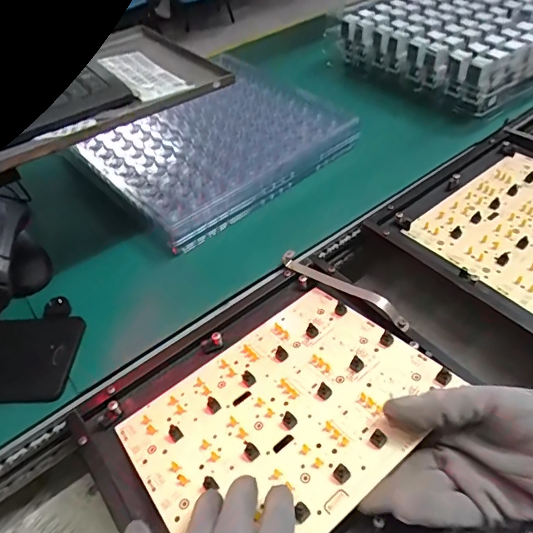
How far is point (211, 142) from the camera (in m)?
0.54
